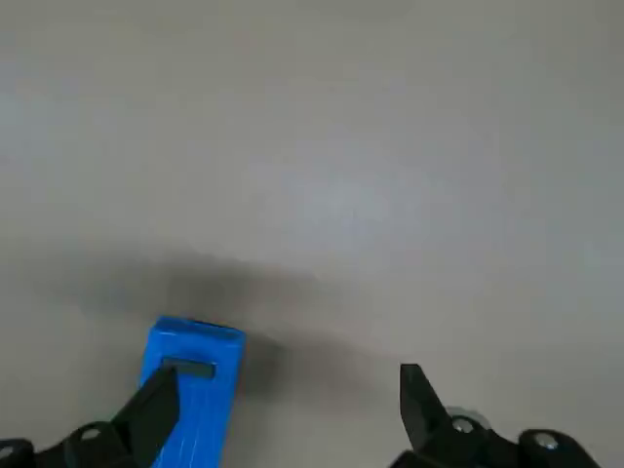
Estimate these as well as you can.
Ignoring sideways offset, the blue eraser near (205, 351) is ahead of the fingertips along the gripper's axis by 57 mm.
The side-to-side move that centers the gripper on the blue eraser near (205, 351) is 53 mm left.
